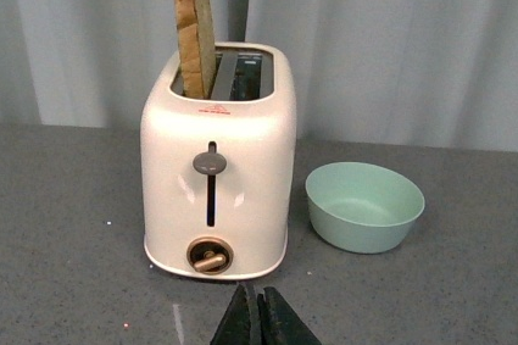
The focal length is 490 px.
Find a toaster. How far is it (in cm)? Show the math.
Location: (216, 151)
Edges: (141, 161), (293, 161)
Apparent span = 293 - 141 = 152 px
Real span ~ 12.1 cm
Distance = focal length * real span / apparent span = 490 * 12.1 / 152 = 39.0 cm
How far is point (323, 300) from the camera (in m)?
0.430
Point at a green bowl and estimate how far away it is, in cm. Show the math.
Location: (365, 206)
Edges: (310, 207), (423, 207)
Apparent span = 423 - 310 = 113 px
Real span ~ 11.4 cm
Distance = focal length * real span / apparent span = 490 * 11.4 / 113 = 49.4 cm
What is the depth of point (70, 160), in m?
0.645
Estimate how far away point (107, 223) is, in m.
0.522
